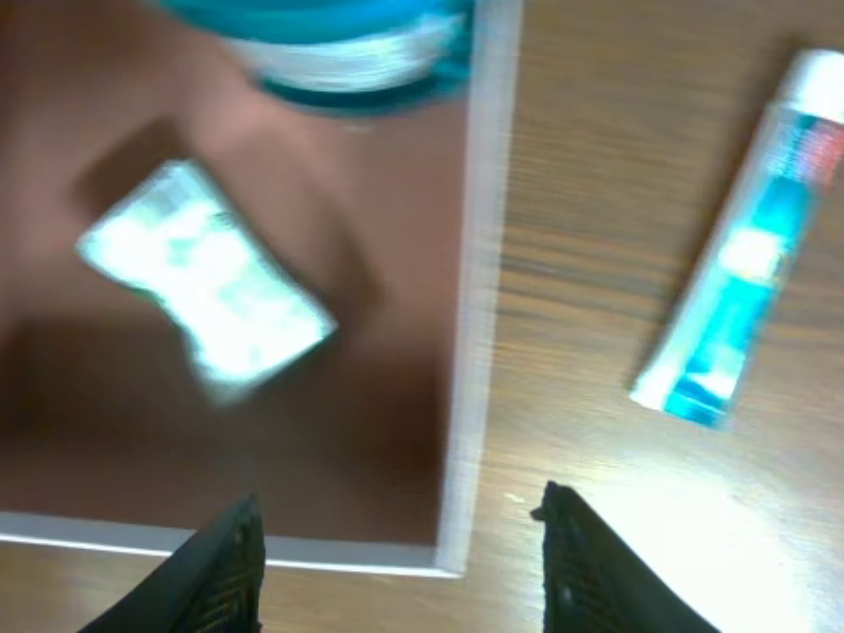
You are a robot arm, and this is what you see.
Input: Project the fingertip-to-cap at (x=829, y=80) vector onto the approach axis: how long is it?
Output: about 15.2cm
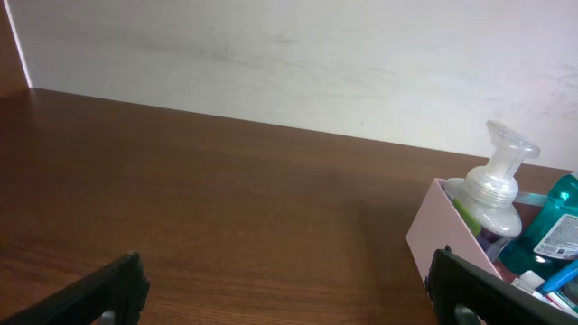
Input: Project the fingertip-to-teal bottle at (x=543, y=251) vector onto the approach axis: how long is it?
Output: about 17.5cm
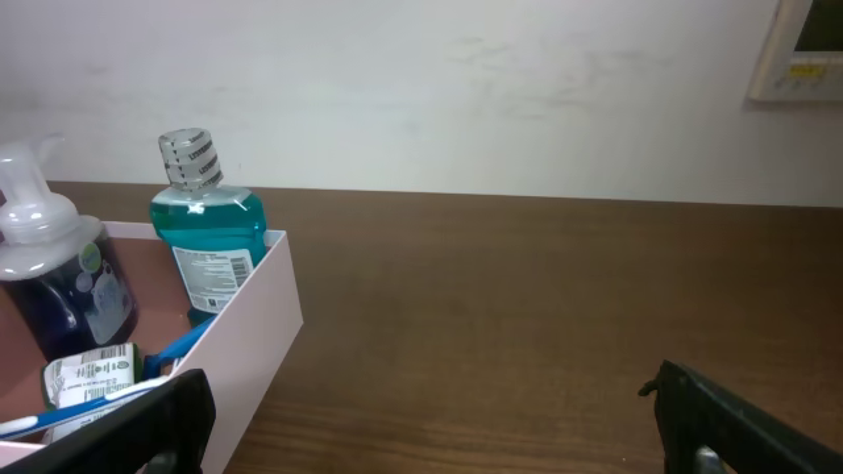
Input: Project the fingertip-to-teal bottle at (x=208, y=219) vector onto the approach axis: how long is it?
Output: about 18.7cm
